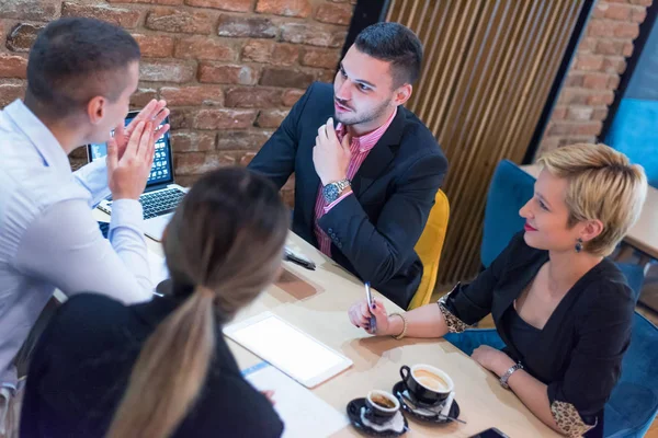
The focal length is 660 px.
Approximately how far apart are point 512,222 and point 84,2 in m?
1.73

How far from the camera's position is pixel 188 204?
0.94 meters

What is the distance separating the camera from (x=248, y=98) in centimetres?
244

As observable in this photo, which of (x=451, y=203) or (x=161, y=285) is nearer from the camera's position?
(x=161, y=285)

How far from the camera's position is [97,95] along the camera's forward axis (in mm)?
1281

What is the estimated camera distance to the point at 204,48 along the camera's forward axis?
7.32 feet

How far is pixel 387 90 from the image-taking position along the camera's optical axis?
2.01 meters

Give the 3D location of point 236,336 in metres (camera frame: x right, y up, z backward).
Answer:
(-0.20, -0.26, -1.46)

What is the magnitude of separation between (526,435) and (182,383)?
2.90ft

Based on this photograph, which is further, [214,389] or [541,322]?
[541,322]

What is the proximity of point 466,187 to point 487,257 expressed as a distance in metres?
0.64

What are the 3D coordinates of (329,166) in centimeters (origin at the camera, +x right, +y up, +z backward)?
(0, 15, -192)

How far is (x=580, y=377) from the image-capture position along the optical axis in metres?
1.49

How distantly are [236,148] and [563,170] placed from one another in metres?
1.29

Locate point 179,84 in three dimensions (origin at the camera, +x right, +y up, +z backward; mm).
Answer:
(-505, 453, -2236)

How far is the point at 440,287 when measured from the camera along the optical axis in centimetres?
361

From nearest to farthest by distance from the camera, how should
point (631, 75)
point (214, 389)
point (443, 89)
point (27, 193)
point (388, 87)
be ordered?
point (214, 389) → point (27, 193) → point (388, 87) → point (443, 89) → point (631, 75)

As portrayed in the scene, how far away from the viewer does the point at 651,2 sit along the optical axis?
12.5 feet

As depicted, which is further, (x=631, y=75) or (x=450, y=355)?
(x=631, y=75)

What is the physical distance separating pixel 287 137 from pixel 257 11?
1.63ft

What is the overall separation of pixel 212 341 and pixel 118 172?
28.3 inches

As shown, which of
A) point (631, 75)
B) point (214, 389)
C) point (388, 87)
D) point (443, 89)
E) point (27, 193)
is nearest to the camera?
point (214, 389)

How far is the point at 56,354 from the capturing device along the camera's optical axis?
3.22 feet
